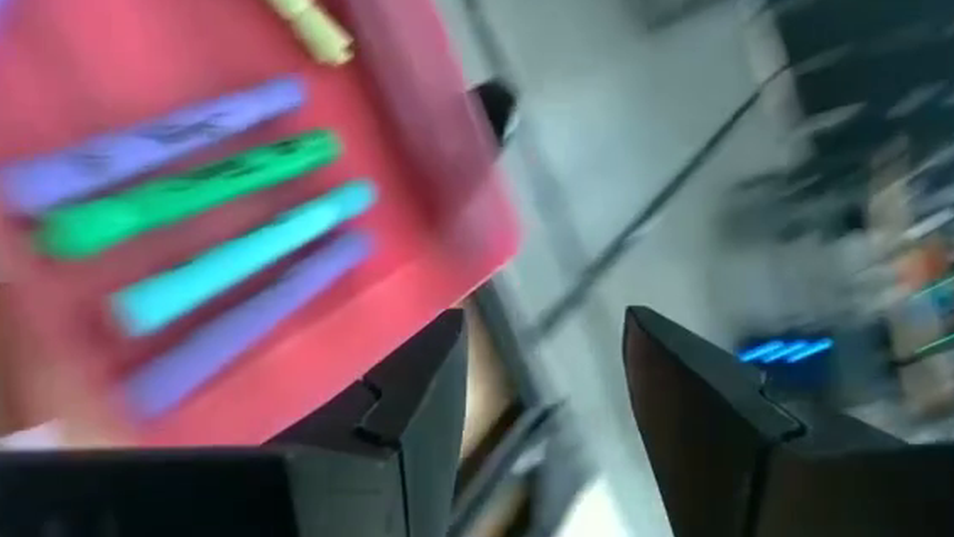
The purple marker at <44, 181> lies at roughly 0.172 m from the camera.
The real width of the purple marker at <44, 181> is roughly 0.016 m.
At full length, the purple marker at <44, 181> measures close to 0.114 m.
